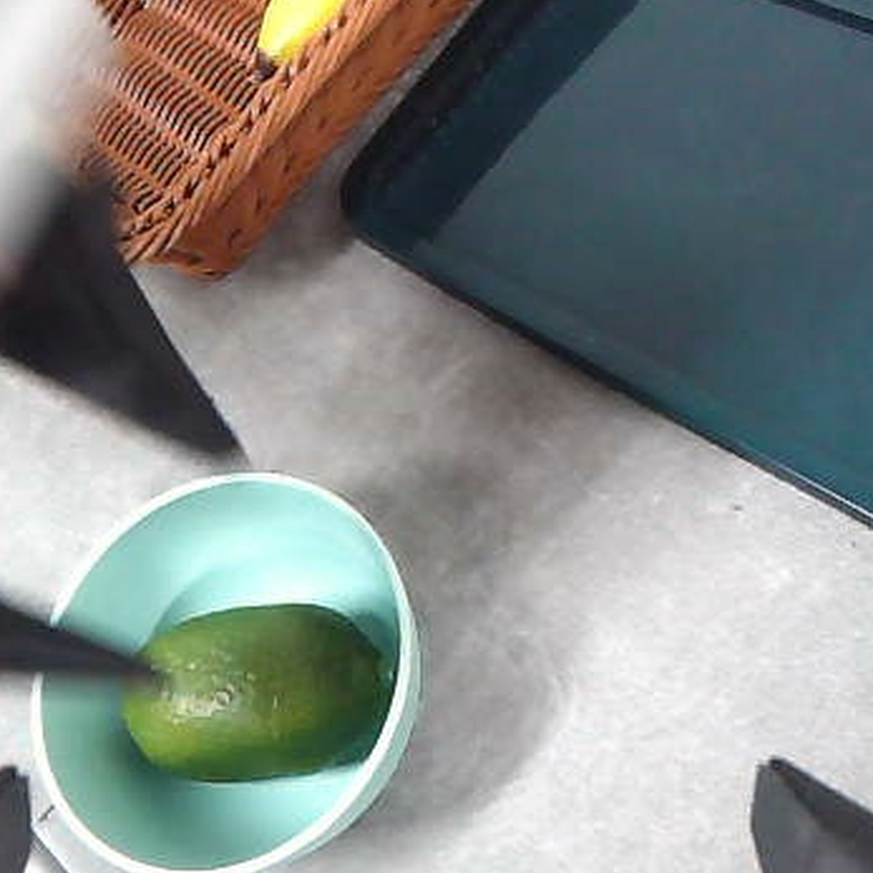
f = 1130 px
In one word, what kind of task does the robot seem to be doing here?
Sorting
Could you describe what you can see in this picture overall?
A pale grey, mottled surface holds several items, including a brown wicker basket with something yellow in it and a dark teal tray. Near the bottom left is a mint-green container with a white rim and a green fruit inside. Dark, pointed gripper parts come in from the edges, some of them blurred.
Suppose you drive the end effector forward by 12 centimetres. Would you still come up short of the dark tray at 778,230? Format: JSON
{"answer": true}
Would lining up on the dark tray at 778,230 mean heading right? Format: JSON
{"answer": true}
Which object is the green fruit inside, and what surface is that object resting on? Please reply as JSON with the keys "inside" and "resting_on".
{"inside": "mint-green container with a white rim", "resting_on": "pale grey surface"}
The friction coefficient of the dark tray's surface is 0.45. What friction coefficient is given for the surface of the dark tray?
It is 0.45.
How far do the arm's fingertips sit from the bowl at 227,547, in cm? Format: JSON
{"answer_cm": 25.8}
